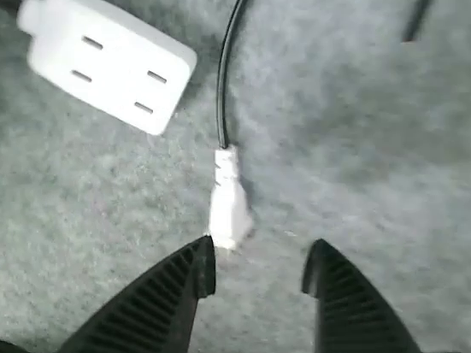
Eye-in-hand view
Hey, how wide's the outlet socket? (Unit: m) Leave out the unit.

0.031

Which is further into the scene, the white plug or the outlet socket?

white plug

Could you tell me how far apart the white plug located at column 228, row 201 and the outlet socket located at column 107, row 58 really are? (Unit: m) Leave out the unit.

0.070

